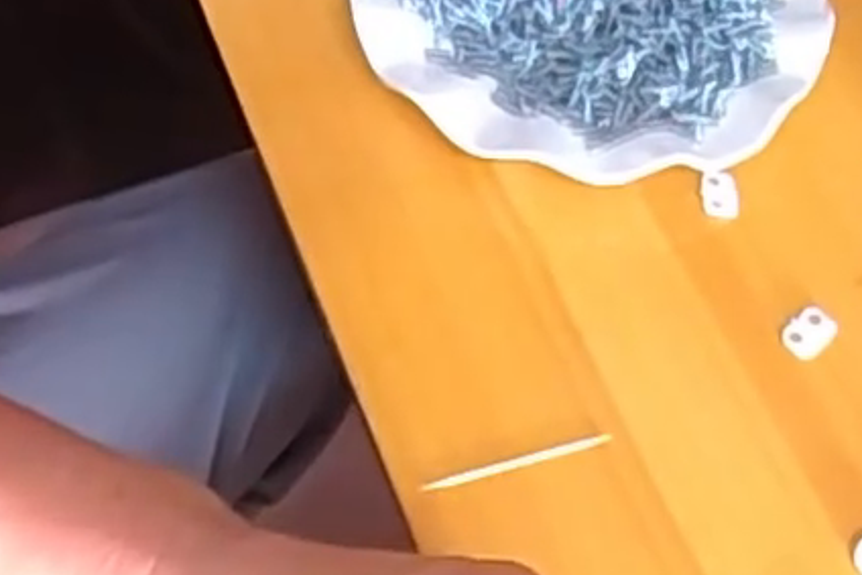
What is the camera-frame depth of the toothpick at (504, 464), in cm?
39.7
